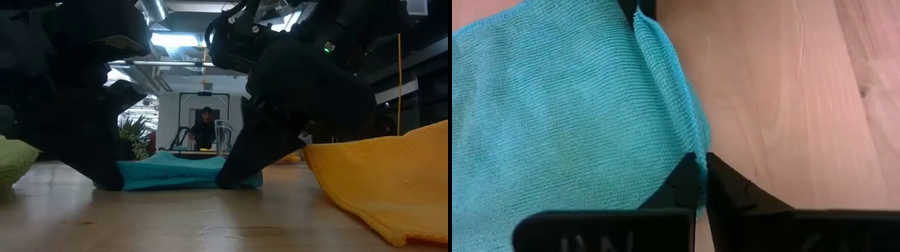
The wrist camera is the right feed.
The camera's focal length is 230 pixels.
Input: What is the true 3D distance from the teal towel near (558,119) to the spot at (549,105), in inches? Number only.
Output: 0.4
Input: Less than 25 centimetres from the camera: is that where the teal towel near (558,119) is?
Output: Yep
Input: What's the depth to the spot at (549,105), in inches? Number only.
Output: 4.9
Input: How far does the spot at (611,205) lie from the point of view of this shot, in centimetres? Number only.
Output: 10.9
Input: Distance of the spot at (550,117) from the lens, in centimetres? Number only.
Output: 12.2
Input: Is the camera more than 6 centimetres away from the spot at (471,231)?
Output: Yep
